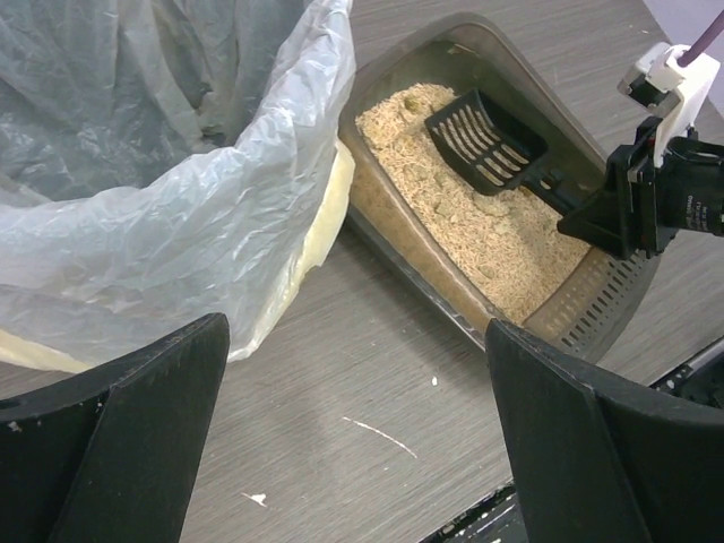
Prompt: Is it the crinkled white bag @ (121,91) or the black slotted scoop @ (489,147) that's farther from the camera?
Response: The black slotted scoop.

Prompt: The black slotted scoop @ (489,147) width?
Response: 119 millimeters.

